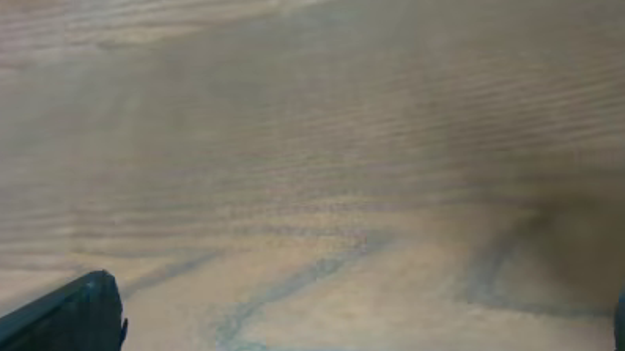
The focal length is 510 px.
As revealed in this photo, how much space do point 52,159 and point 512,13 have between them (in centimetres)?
33.8

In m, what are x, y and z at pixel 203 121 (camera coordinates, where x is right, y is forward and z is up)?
(-0.073, 0.356, 0.037)

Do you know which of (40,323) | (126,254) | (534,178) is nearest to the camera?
(40,323)

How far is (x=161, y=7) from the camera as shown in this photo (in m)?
0.42

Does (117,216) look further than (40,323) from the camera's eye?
Yes

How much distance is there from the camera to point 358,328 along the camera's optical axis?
0.27m

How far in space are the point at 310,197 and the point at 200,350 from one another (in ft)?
0.33

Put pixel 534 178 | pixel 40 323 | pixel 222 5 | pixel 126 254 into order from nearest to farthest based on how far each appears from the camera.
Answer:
pixel 40 323, pixel 534 178, pixel 126 254, pixel 222 5

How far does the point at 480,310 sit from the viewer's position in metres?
0.25

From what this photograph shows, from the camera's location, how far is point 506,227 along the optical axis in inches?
10.15

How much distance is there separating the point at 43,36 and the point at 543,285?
0.44 meters

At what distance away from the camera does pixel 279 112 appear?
33.7cm

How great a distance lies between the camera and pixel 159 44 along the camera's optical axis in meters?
0.40

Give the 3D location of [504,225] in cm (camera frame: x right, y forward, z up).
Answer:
(10.0, 25.8, -2.6)

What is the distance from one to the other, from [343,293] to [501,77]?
0.502ft

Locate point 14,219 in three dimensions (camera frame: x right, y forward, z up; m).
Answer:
(-0.206, 0.380, -0.030)

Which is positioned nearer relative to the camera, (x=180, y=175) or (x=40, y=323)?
(x=40, y=323)

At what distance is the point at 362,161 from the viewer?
301 mm

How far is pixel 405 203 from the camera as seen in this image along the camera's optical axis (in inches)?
11.10

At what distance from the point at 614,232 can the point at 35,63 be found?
449 millimetres

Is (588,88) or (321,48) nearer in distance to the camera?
(588,88)

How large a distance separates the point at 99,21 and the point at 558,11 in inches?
14.24

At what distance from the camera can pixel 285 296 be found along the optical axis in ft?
0.94
